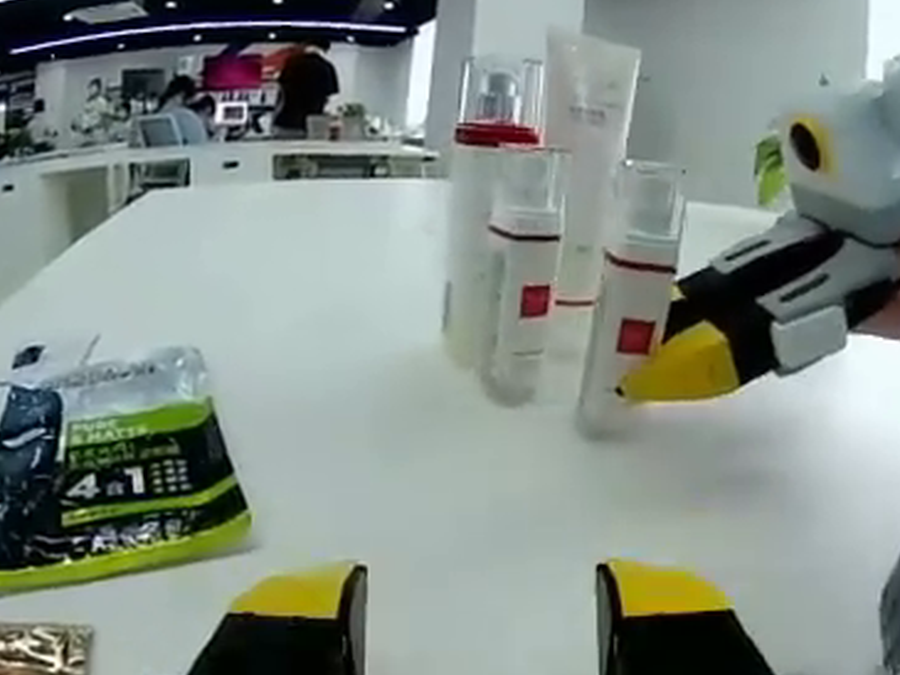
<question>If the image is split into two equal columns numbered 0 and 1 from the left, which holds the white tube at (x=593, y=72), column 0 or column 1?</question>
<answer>column 1</answer>
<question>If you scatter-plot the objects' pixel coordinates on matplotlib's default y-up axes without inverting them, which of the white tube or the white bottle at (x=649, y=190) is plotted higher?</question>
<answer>the white bottle</answer>
